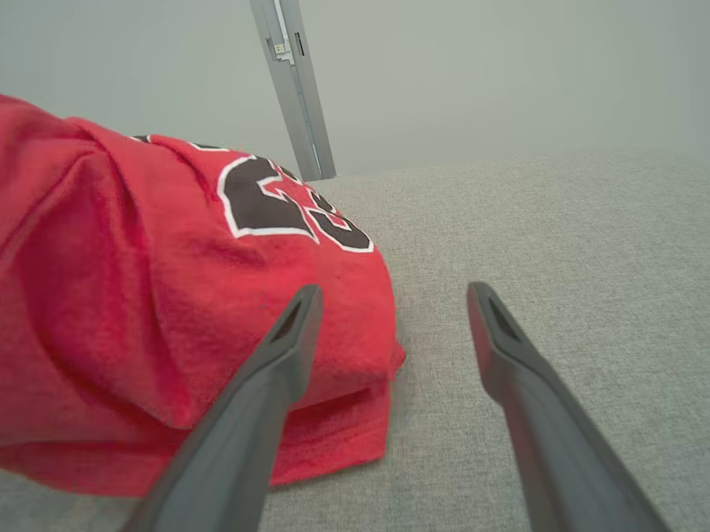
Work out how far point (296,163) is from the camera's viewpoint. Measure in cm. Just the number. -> 74.7
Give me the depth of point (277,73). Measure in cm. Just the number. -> 65.3
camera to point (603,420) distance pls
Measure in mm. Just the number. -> 157
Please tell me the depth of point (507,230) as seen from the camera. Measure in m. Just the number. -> 0.280
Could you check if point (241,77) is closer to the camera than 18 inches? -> no
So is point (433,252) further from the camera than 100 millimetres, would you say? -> yes
